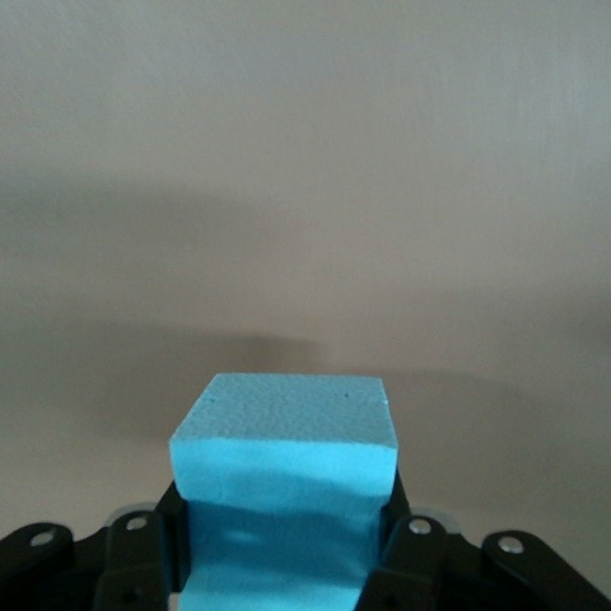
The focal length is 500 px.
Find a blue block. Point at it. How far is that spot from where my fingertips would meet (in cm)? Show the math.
Where the fingertips would meet: at (291, 497), depth ≈ 16.4 cm
Blue block: at (285, 458), depth ≈ 11.8 cm
Ahead = object depth - fingertip depth = 11.8 - 16.4 = -4.6 cm
Right of the fingertips ≈ 0.2 cm
Down from the fingertips ≈ -2.7 cm
Straight-line distance = sqrt(ahead^2 + right^2 + down^2) = sqrt((-4.6)^2 + 0.2^2 + (-2.7)^2) = 5.3 cm
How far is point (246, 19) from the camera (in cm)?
19.8
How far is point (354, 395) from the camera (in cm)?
14.4
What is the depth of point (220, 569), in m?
0.126
